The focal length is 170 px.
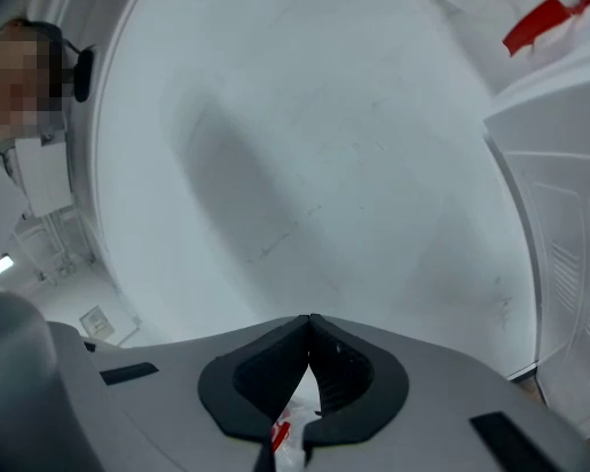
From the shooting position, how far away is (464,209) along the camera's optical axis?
0.171m

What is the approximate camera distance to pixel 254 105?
0.234m

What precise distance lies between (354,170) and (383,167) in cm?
3.8

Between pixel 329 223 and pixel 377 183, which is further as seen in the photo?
pixel 329 223

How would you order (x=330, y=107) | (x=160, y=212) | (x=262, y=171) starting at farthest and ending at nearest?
1. (x=160, y=212)
2. (x=262, y=171)
3. (x=330, y=107)

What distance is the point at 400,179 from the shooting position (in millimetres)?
197

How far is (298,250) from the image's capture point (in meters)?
0.309

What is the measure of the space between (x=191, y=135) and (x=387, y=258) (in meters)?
0.441

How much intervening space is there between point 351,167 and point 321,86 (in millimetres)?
121

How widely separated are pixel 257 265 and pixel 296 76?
348mm

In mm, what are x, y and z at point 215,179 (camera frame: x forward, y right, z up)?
(323, -159, 113)

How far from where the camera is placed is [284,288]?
364mm

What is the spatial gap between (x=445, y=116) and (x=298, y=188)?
0.225 m

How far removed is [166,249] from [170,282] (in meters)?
0.199

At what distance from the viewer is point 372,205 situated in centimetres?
22.6

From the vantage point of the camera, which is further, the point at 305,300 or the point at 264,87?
the point at 305,300

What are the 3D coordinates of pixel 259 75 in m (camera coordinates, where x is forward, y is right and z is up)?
(0.209, -0.059, 0.250)

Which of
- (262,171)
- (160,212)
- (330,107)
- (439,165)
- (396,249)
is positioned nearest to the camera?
(439,165)

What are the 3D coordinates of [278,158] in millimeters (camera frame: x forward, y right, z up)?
(255, -26, 120)

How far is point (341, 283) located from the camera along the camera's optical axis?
0.300 meters

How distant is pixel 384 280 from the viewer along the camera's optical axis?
0.263m

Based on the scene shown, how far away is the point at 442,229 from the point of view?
195 mm

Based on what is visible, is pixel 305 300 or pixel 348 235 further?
pixel 305 300
